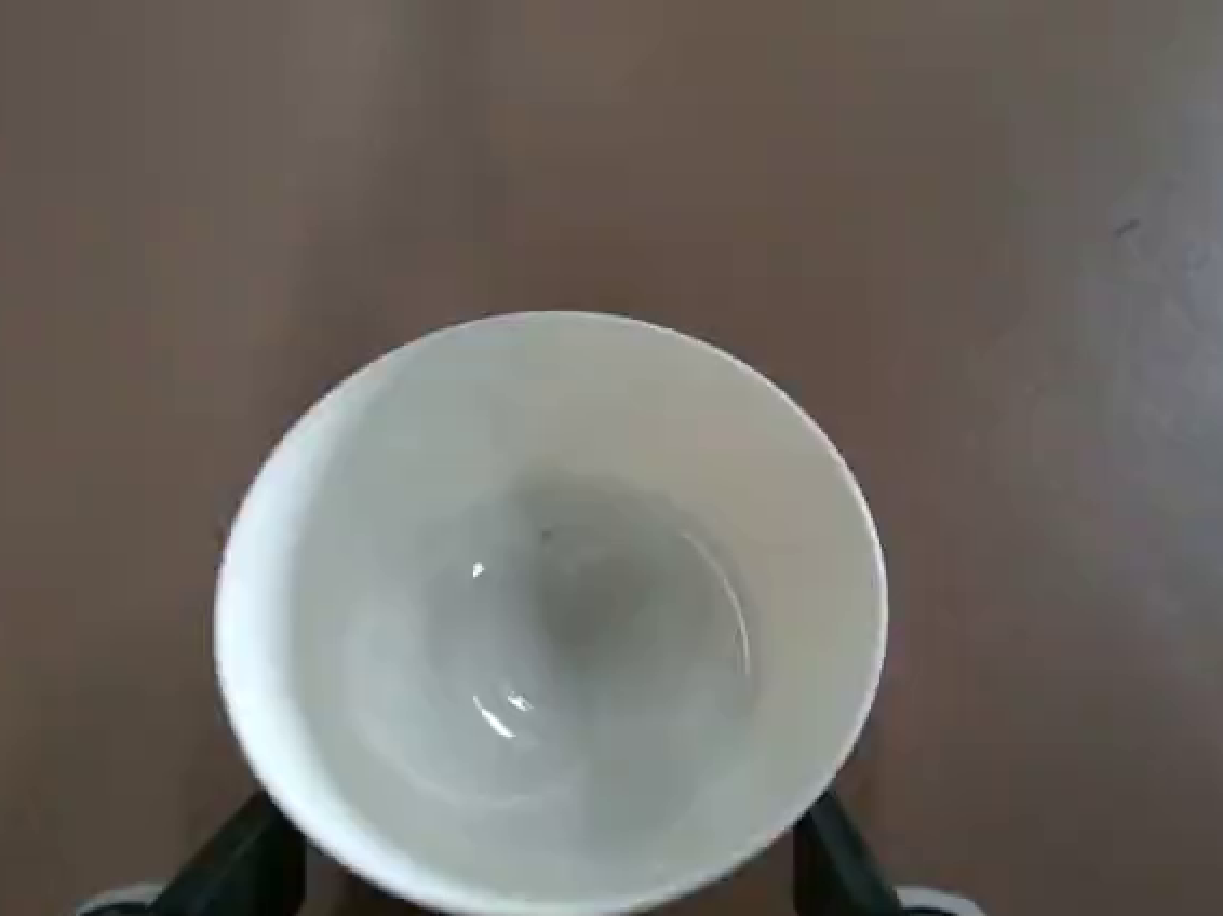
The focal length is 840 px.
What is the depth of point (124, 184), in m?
0.261
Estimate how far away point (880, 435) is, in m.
0.221
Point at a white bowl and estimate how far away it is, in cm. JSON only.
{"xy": [554, 593], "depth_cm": 19.0}
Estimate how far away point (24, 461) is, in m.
0.214
